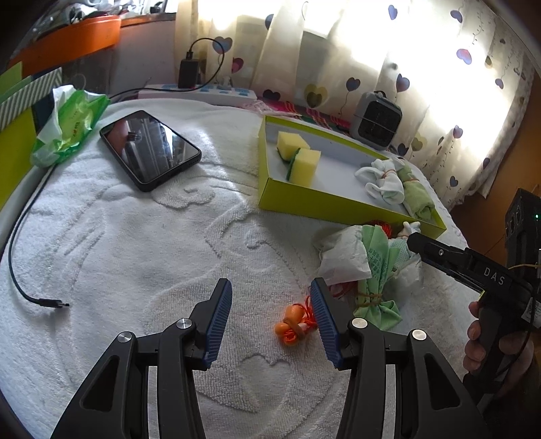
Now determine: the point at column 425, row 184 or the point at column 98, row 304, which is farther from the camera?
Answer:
point at column 425, row 184
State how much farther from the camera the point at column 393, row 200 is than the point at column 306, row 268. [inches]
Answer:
3.1
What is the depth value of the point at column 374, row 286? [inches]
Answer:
5.6
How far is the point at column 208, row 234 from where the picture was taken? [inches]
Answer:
6.3
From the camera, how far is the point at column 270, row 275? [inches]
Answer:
6.0
